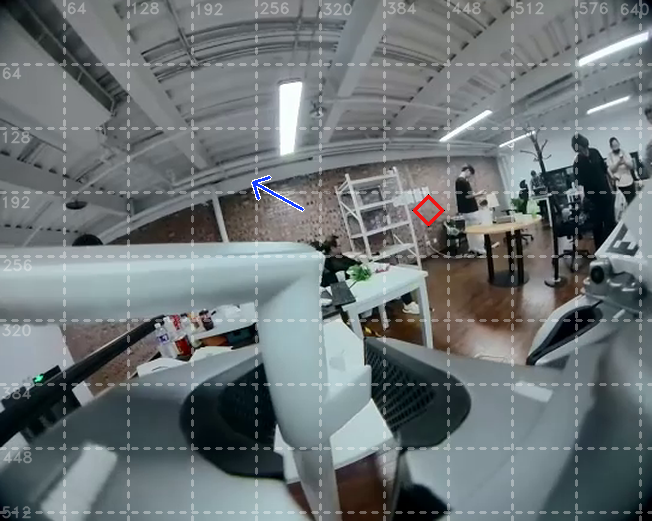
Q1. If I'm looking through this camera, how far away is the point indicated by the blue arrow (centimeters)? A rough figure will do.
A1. ~292 centimeters

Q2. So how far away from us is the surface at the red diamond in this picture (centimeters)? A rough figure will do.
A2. ~391 centimeters

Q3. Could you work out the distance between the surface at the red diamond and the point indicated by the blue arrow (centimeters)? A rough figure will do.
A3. ~389 centimeters

